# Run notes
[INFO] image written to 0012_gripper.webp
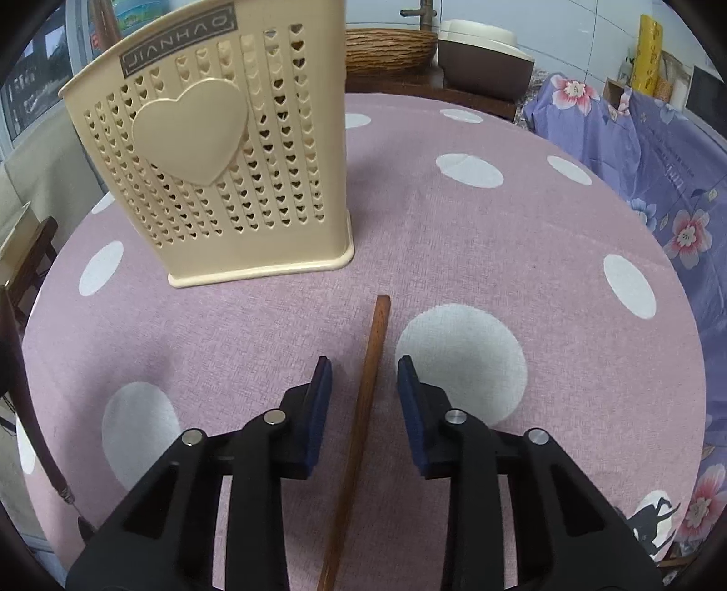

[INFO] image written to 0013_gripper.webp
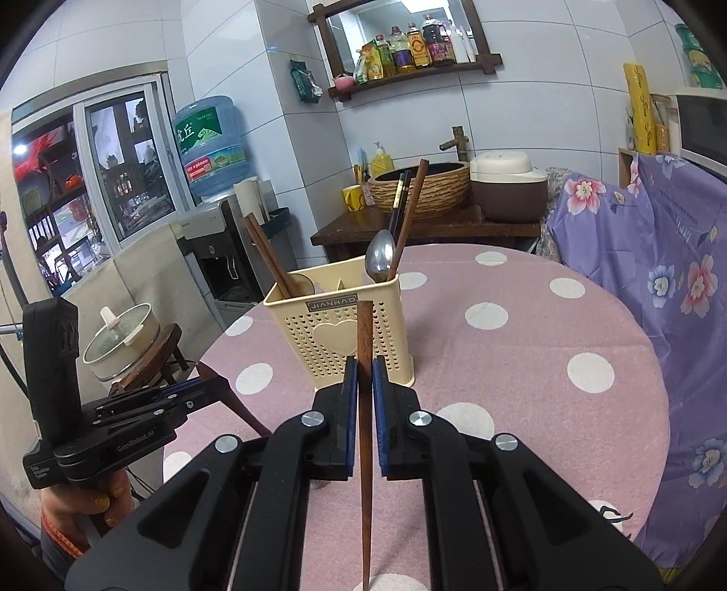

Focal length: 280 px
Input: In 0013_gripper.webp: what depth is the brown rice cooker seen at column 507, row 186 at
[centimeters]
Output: Approx. 62.2 centimetres
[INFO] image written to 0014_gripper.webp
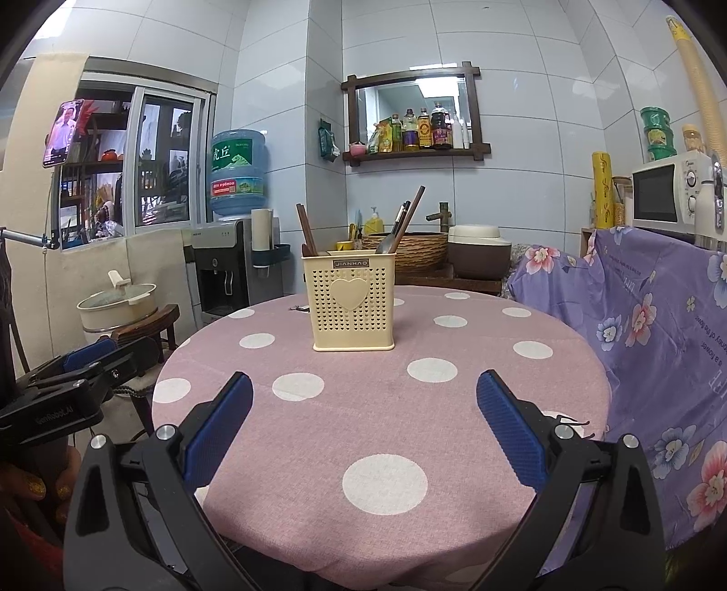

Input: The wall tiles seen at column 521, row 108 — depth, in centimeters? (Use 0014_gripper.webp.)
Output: Approx. 102.6 centimetres
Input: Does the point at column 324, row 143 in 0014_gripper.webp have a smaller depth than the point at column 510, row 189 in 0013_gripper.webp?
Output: No
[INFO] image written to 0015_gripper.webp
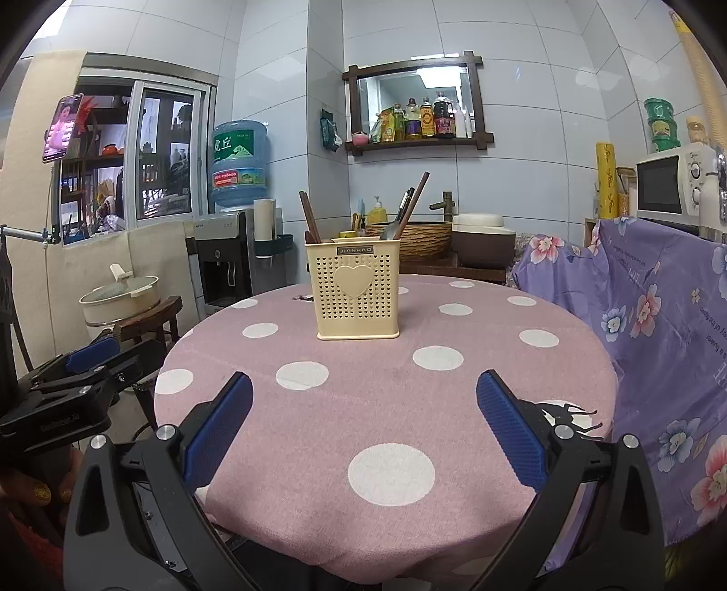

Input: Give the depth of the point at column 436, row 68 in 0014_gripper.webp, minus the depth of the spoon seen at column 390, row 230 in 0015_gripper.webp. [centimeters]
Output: 64.0 centimetres
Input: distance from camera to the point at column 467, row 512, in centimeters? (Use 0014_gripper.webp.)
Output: Approx. 15.2 centimetres
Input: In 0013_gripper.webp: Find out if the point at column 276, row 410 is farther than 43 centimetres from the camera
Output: No
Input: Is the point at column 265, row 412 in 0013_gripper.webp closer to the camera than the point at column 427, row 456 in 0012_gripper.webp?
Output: No
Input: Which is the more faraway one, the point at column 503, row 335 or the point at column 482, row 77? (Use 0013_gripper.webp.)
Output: The point at column 482, row 77
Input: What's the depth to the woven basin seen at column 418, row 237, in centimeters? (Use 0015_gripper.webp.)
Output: Approx. 100.7 centimetres
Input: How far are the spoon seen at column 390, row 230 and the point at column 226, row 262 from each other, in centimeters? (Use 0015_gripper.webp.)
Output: Approx. 91.4 centimetres
